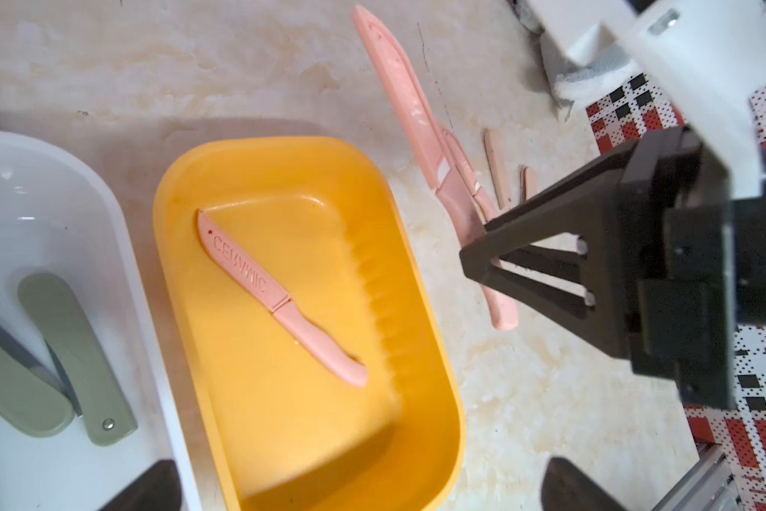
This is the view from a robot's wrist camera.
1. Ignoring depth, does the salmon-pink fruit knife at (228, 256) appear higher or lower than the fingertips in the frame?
higher
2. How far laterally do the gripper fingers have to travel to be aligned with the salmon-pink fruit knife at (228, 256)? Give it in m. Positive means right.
-0.093
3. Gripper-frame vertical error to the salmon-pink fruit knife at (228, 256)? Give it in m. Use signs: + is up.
-0.030
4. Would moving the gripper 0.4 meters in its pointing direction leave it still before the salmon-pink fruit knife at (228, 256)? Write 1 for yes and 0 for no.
0
